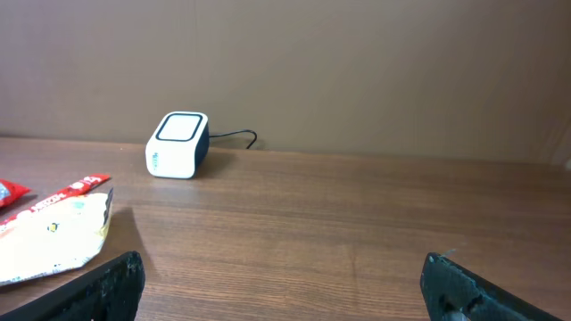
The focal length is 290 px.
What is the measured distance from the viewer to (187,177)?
51.6 cm

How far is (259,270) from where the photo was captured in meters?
0.331

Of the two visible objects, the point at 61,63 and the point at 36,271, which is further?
the point at 61,63

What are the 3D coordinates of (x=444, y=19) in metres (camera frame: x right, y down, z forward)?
(0.287, -0.249, 0.507)

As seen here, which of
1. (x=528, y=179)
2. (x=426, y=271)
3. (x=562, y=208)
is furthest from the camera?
(x=528, y=179)

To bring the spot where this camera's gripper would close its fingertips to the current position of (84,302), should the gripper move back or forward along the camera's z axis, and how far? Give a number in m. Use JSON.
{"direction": "back", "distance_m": 0.027}

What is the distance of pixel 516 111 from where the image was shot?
1.859ft

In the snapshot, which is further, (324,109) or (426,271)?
(324,109)

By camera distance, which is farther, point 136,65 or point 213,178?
point 136,65

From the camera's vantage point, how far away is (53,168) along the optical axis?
544 mm

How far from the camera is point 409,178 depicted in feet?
1.752

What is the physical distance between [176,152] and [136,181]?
89 mm

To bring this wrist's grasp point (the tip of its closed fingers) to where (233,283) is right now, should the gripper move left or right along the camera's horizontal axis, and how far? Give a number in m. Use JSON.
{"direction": "left", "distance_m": 0.054}

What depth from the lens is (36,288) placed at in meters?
0.301

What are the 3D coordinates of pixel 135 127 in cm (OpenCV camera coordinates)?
(-33.4, -7.3, 65.3)

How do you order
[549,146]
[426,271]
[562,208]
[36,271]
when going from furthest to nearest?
[549,146] → [562,208] → [36,271] → [426,271]

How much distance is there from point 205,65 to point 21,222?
1.286ft

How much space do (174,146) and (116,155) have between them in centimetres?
18.7

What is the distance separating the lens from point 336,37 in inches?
21.08

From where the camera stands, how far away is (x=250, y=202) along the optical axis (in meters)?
0.454

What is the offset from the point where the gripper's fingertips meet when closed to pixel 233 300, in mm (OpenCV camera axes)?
(-50, 110, 200)

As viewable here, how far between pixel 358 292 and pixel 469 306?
26.1cm

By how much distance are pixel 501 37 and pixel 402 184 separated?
31.7 cm

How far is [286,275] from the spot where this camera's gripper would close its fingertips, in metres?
0.250

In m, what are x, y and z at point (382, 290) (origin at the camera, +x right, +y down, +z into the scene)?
(0.108, 0.141, 0.311)

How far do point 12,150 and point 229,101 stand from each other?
474mm

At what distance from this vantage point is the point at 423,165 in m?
0.586
